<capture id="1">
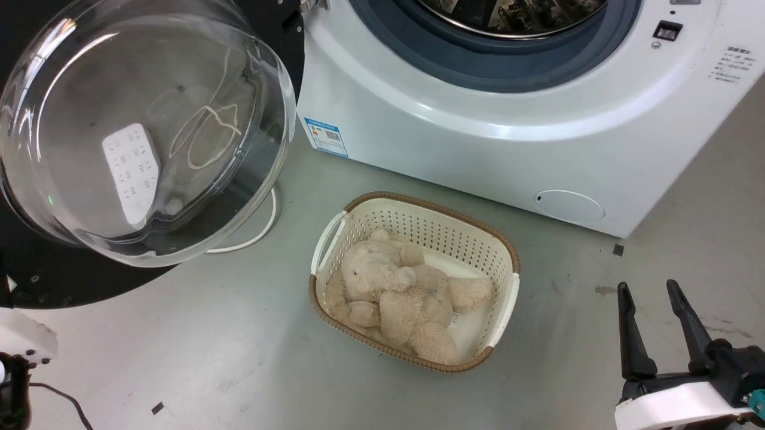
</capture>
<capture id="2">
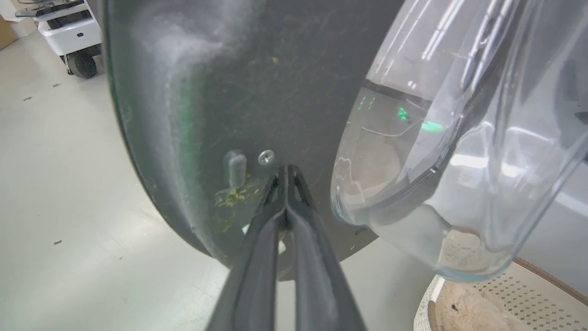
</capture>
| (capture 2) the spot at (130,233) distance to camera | 598 millimetres |
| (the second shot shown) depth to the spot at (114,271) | 554 millimetres |
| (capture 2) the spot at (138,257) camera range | 594 millimetres |
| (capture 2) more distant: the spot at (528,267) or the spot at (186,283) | The spot at (186,283) |
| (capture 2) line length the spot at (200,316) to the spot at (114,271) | 255 millimetres |
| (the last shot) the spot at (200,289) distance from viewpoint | 559 millimetres |
